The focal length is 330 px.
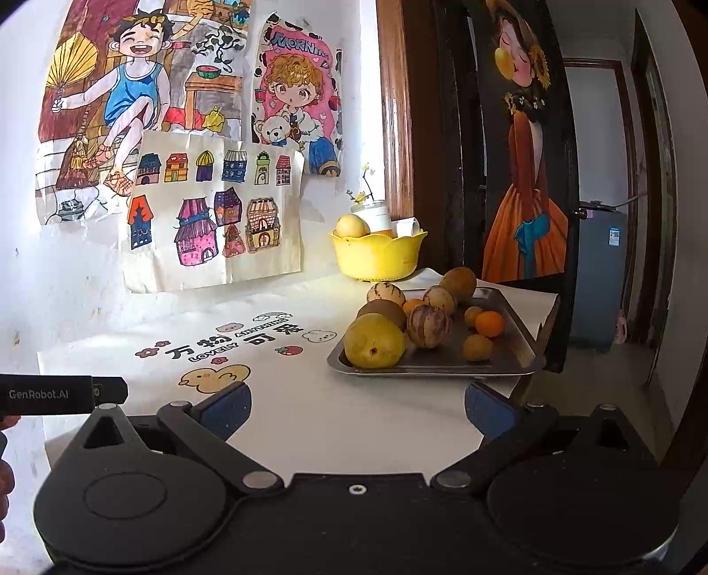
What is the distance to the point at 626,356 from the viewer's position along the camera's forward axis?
1.539m

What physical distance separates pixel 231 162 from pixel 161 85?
7.92 inches

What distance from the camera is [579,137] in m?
1.745

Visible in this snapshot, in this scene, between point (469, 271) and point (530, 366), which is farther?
point (469, 271)

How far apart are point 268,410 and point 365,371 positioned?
89 mm

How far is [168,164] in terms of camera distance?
42.7 cm

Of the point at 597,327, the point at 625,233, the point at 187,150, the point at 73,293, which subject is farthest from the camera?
the point at 597,327

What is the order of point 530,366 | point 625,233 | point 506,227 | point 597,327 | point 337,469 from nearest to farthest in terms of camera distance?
point 337,469, point 530,366, point 506,227, point 625,233, point 597,327

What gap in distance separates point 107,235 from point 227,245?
0.217 m

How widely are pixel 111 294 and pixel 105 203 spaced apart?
0.139 meters

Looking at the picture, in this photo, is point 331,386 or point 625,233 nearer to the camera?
point 331,386

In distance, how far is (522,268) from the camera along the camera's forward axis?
1.113 m

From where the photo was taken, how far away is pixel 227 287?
56.4 centimetres

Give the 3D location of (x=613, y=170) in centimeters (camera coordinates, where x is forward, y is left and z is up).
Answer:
(167.2, -181.2, 96.1)

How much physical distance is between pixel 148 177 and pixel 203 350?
29.0cm

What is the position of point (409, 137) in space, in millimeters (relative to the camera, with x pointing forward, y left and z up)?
(711, -124, 400)

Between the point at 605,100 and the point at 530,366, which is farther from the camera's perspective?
the point at 605,100

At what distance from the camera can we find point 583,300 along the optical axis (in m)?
1.591

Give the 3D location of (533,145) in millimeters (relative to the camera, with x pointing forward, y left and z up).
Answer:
(1020, -666, 608)

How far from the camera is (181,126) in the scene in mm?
434

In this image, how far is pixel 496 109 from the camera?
904mm

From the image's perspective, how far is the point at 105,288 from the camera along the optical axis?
39.1 centimetres

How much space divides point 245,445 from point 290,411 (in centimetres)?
5.1
